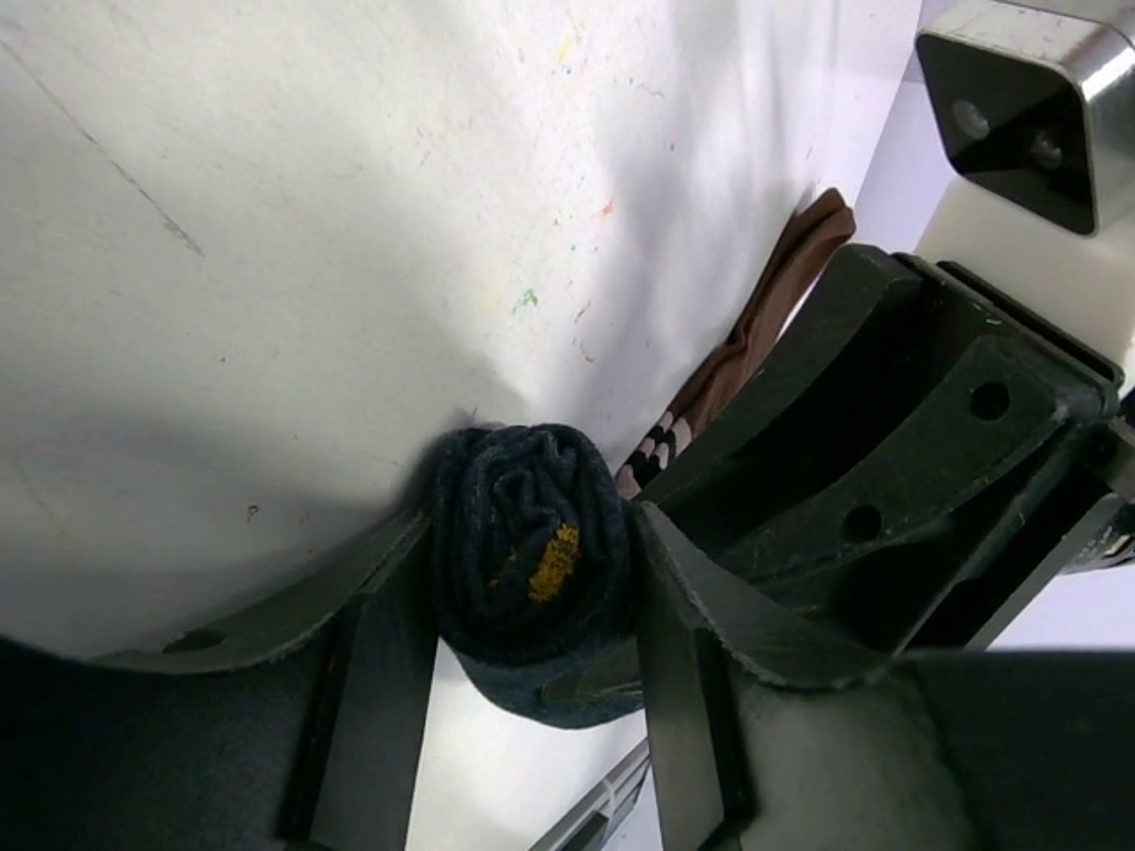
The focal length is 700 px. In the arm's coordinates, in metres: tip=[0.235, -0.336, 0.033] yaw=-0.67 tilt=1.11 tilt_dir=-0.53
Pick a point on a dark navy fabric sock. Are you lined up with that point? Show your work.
Dark navy fabric sock: at (534, 557)
Spot straight below the gripper: (455, 479)
Error right in the image ≈ -0.017 m, ignoring height (the point only appears right of the landing spot because of the viewpoint)
Error up in the image ≈ 0.011 m, ignoring height (the point only appears below the landing spot because of the viewpoint)
Image right, in the arm's axes = (cos(yaw), sin(yaw)) = (cos(-0.67), sin(-0.67)) = (0.784, -0.621)
Image up, in the arm's axes = (-sin(yaw), cos(yaw)) = (0.621, 0.784)
Move = error right × image right + error up × image up = -0.017 × (0.784, -0.621) + 0.011 × (0.621, 0.784) = (-0.006, 0.019) m
Goal = tip + move = (0.235, -0.336) + (-0.006, 0.019) = (0.229, -0.317) m
Distance to move = √((-0.006)² + 0.019²) = 0.01992 m
Lined up (within 0.02 m)? 0.01992 < 0.02, so yes
